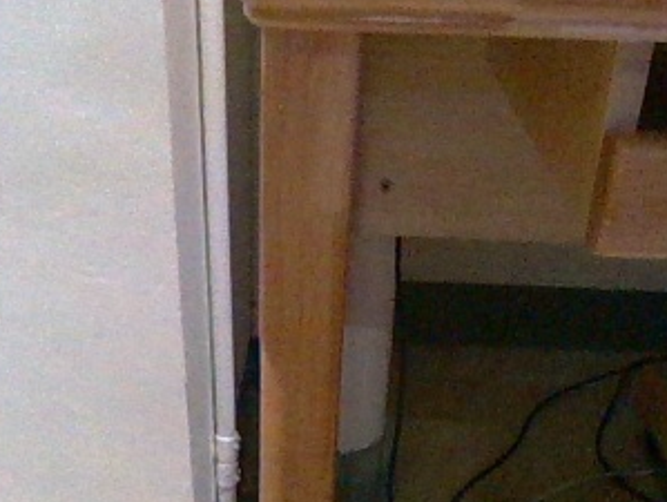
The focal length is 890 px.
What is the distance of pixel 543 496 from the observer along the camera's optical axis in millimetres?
1156

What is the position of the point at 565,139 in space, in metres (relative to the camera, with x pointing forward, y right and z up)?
(0.371, 0.093, 0.044)

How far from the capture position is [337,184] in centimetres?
34.9

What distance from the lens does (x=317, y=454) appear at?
403 millimetres

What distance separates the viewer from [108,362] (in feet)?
2.457

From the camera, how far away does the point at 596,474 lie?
3.958ft

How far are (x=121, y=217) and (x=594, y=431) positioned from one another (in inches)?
34.14

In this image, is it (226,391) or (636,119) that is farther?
(226,391)

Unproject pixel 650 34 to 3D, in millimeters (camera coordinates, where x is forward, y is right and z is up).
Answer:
(304, 102, 69)

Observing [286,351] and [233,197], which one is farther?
[233,197]

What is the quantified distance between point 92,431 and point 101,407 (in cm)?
2.9

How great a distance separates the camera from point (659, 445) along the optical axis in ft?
3.849

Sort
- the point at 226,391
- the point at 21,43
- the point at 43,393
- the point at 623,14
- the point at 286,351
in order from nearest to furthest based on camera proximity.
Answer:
the point at 623,14, the point at 286,351, the point at 21,43, the point at 43,393, the point at 226,391

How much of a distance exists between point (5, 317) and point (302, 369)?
0.433 m

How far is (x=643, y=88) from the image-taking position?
333mm

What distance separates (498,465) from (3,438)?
2.288 ft

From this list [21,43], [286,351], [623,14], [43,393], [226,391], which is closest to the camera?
[623,14]

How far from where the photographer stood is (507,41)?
37.1cm

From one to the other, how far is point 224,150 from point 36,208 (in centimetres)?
15.7

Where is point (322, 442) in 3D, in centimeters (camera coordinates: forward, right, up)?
(40.2, -0.5, -8.8)

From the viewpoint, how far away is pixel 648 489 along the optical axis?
1.181 metres

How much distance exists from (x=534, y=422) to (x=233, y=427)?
56.3 centimetres
